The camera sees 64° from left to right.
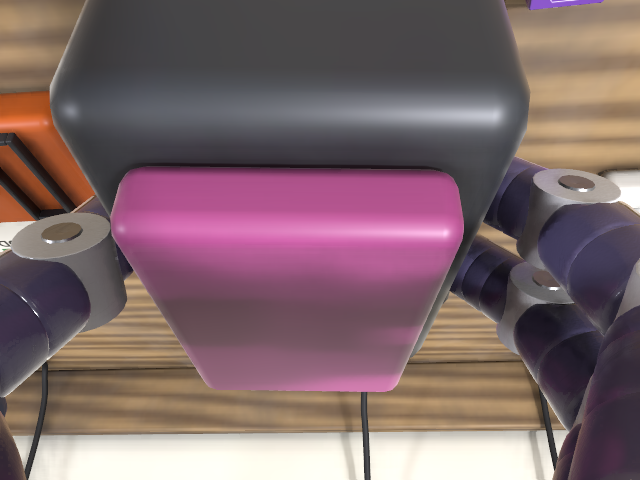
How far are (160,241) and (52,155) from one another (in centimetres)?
20.2

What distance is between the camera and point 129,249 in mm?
75

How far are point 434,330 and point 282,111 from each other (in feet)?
1.441

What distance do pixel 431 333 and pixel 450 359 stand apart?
0.081 meters

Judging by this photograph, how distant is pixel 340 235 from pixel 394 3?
0.128 ft

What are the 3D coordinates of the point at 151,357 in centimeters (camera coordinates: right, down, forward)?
(-18.2, 12.7, 55.6)

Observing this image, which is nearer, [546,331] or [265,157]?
[265,157]

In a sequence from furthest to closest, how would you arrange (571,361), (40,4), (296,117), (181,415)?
(181,415) → (40,4) → (571,361) → (296,117)

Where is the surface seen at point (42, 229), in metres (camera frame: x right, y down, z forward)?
(-0.056, -0.002, 0.104)

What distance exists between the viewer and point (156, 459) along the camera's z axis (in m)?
0.549

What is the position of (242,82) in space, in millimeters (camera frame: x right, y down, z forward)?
(-11, -22, 73)

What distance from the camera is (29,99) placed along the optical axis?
0.762ft

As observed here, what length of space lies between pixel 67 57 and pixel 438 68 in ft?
0.178

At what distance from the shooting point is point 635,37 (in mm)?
213

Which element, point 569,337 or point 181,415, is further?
point 181,415

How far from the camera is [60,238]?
0.328ft

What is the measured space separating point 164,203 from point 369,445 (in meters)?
0.518

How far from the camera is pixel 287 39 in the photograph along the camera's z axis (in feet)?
0.252

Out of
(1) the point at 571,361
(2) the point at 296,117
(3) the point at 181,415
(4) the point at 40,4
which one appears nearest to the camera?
(2) the point at 296,117

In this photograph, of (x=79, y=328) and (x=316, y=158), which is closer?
(x=316, y=158)

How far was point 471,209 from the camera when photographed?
3.54 inches

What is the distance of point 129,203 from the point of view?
7.3 centimetres

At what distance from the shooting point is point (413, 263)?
7.7cm
